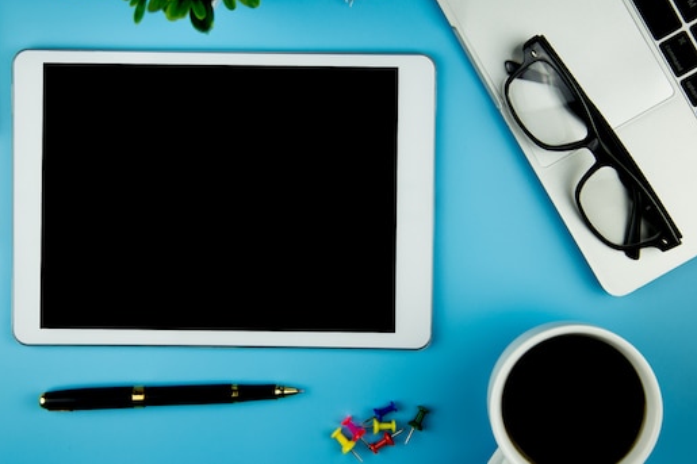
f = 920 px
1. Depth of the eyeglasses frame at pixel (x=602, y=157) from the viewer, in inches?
20.4
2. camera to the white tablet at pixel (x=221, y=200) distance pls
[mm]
528
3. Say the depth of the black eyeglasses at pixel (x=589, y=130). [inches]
20.4
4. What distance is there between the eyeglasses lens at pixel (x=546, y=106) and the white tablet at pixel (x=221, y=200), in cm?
19.5
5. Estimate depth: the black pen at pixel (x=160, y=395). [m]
0.543
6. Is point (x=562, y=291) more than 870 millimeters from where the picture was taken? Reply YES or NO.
NO
